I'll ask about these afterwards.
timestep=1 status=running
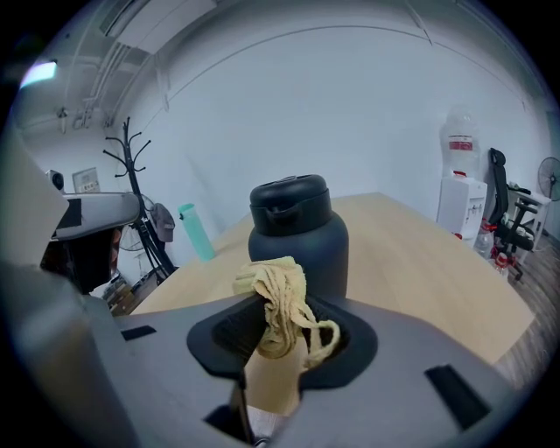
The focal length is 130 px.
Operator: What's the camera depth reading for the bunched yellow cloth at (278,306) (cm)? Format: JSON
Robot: {"value_cm": 9.1}
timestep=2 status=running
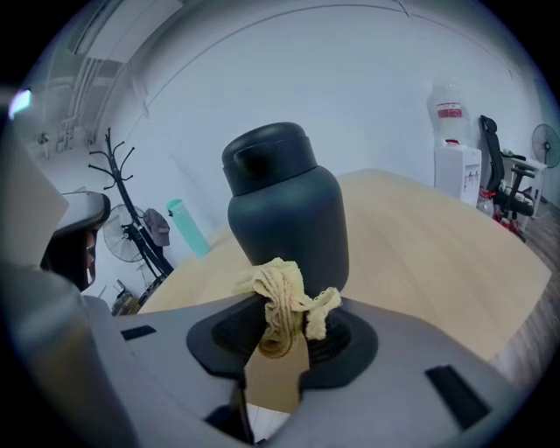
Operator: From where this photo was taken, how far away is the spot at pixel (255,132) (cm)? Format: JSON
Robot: {"value_cm": 9.6}
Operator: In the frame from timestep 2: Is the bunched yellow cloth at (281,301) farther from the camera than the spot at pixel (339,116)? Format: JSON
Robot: {"value": false}
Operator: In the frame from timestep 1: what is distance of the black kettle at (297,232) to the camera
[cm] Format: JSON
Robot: {"value_cm": 12.8}
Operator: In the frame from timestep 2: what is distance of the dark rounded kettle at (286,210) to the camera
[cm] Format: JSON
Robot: {"value_cm": 10.2}
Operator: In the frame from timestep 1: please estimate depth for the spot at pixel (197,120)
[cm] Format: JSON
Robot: {"value_cm": 96.5}
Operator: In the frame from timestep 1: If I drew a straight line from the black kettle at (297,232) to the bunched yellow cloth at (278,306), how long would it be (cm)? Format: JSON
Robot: {"value_cm": 6.8}
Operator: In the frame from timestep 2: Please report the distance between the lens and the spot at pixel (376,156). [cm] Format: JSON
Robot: {"value_cm": 81.5}
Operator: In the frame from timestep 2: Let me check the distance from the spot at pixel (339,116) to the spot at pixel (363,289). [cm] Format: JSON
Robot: {"value_cm": 106.5}
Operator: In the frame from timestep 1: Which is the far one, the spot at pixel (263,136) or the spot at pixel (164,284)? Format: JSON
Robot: {"value": "spot at pixel (263,136)"}
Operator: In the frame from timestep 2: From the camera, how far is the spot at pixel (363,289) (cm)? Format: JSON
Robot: {"value_cm": 17.3}
